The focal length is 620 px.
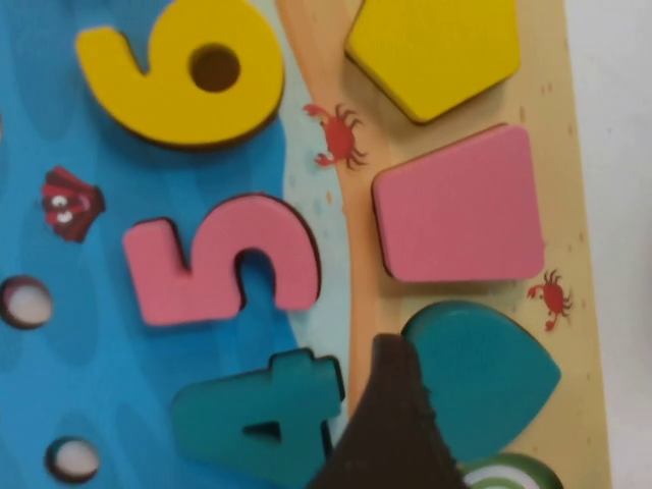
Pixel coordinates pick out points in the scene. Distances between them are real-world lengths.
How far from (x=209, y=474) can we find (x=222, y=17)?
9.8cm

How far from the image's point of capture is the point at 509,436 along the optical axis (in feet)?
0.459

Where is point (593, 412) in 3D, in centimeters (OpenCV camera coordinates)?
(6.3, 3.8, 14.8)

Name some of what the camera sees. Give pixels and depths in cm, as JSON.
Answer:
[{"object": "teal-green heart", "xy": [494, 372], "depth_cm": 13.6}, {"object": "yellow pentagon", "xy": [432, 52], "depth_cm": 12.0}]

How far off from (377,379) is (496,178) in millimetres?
53

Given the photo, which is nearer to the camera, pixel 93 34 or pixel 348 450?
pixel 348 450

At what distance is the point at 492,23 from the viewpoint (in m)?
0.119

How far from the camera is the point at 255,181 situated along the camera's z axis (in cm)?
12.9

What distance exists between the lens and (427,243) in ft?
0.414

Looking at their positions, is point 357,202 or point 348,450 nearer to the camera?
point 348,450

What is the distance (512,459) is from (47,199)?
4.77 inches

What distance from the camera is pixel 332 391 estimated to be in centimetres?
13.3

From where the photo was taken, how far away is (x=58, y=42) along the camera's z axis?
0.124 m

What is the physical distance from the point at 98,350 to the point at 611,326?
118 millimetres

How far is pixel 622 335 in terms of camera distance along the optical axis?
0.150 metres

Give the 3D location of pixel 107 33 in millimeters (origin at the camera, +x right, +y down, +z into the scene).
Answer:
(-41, -40, 115)

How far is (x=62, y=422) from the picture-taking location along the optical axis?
138 mm
